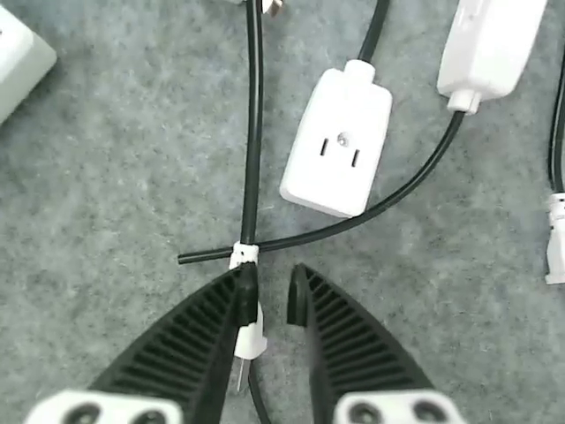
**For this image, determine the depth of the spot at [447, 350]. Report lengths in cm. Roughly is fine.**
Approximately 17 centimetres.

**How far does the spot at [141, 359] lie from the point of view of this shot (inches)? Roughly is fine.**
I'd say 3 inches.

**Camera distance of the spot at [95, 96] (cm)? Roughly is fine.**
I'd estimate 15 centimetres.

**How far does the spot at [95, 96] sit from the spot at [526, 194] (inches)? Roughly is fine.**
About 7 inches, straight-line.

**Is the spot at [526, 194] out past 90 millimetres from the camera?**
yes

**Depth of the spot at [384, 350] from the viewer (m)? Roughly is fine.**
Roughly 0.09 metres from the viewpoint.

